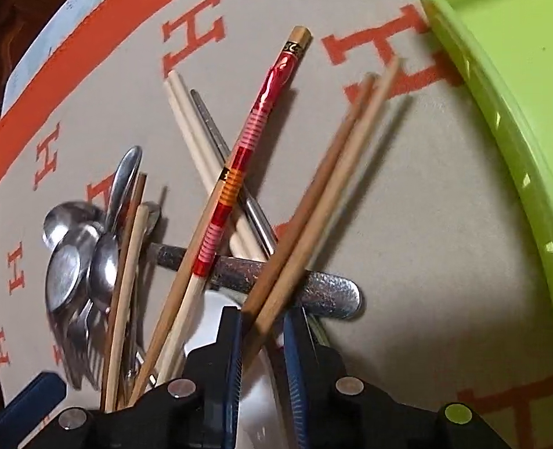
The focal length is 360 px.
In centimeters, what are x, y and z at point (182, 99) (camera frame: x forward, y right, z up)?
(13.1, -3.7, 5.0)

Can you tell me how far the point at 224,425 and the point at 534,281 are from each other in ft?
0.274

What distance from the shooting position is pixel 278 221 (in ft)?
0.364

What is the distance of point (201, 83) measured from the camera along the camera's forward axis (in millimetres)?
133

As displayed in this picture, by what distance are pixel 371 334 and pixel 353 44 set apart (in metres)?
0.090

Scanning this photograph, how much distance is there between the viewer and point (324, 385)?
0.078 meters

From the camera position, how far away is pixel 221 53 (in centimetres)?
12.9

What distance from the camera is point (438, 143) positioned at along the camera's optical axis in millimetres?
90

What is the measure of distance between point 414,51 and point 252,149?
6.0cm

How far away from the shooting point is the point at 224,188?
4.38 inches

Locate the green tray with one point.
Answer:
(550, 206)

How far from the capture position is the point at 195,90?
0.134 metres

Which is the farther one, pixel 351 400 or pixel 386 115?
pixel 386 115

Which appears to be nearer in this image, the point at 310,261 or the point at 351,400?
the point at 351,400

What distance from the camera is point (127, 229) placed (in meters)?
0.128

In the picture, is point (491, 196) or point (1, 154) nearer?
point (491, 196)

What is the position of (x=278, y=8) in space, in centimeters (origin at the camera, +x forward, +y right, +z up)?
(11.9, 0.2, 8.3)

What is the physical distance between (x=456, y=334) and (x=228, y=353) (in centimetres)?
6.1
